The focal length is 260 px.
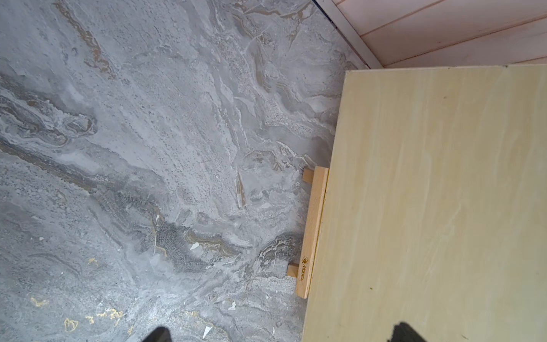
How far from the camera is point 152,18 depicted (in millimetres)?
300

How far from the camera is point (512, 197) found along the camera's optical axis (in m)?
0.26

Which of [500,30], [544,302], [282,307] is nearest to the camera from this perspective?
[544,302]

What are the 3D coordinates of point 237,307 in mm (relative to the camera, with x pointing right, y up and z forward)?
(-57, -202, 395)

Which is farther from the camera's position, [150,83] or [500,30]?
[500,30]

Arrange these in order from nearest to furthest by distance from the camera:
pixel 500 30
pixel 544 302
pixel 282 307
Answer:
pixel 544 302 → pixel 500 30 → pixel 282 307

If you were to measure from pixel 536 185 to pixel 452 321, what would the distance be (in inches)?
6.22

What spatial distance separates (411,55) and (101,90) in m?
0.46

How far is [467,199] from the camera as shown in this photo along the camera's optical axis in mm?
278

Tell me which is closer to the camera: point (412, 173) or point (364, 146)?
point (412, 173)

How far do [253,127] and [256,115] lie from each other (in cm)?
1.6

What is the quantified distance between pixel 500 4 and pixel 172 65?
0.40 metres

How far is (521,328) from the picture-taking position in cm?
24.0

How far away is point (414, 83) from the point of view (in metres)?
0.32

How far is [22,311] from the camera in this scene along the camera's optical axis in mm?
272

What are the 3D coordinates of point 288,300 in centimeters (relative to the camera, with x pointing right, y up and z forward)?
(2.7, -21.7, 44.3)

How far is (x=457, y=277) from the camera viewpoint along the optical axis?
0.28 metres

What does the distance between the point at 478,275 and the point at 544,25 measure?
291mm

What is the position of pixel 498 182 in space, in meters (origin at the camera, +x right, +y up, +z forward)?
(0.237, -0.012, 0.262)

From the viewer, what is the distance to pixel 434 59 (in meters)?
0.43

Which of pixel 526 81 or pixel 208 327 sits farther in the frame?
pixel 208 327

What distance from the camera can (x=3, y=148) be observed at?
0.25m

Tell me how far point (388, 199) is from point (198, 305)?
0.978 ft
